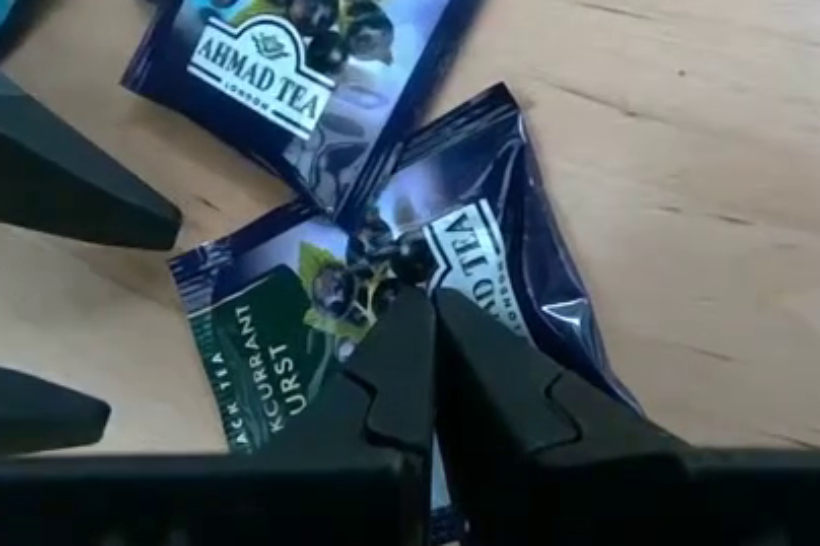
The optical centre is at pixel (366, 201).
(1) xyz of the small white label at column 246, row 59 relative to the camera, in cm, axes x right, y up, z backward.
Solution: [-2.1, 2.3, -10.9]
